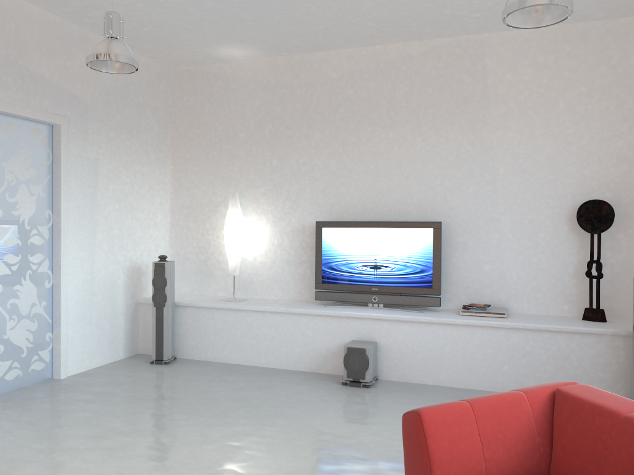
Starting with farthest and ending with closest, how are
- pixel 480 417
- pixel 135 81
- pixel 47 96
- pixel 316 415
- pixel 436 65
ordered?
1. pixel 135 81
2. pixel 436 65
3. pixel 47 96
4. pixel 316 415
5. pixel 480 417

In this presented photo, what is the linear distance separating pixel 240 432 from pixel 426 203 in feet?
10.2

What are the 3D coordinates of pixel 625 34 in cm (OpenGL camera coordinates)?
(290, 191, -518)

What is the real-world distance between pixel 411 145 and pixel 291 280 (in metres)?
2.05

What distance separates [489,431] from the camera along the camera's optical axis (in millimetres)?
2458

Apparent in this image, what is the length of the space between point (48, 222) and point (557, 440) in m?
4.76

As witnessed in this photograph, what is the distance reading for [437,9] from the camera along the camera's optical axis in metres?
5.02

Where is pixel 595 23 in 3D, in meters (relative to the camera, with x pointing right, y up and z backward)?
(2.67, 2.06, -5.26)

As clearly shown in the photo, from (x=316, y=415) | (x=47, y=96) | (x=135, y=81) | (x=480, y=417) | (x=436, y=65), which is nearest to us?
(x=480, y=417)

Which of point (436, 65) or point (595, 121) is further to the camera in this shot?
point (436, 65)

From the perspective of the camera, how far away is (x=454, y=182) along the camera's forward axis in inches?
226

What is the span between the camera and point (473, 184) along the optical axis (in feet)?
18.6

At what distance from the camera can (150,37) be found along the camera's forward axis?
5.82m

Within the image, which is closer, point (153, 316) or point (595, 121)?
point (595, 121)

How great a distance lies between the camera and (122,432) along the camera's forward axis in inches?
156

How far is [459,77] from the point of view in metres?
5.71

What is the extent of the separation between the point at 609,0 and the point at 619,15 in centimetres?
42

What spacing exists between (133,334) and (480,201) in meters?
4.15

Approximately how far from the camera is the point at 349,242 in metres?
5.90

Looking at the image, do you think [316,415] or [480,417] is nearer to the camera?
[480,417]

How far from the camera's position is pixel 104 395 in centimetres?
483

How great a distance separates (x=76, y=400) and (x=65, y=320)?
988 millimetres

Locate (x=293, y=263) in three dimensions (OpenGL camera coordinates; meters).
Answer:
(-0.27, -0.31, -6.39)
